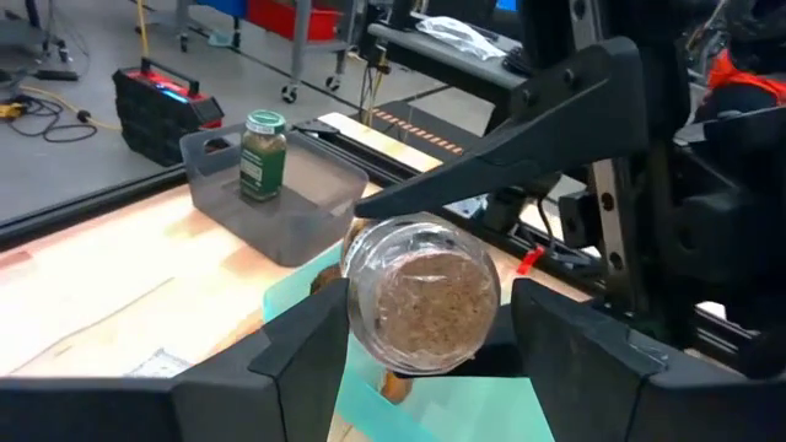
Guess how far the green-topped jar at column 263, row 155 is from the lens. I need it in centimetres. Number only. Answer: 48.6
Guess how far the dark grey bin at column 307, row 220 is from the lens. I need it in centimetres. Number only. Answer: 41.4
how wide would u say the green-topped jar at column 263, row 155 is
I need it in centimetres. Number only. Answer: 5.4
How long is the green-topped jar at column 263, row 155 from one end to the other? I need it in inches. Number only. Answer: 4.5
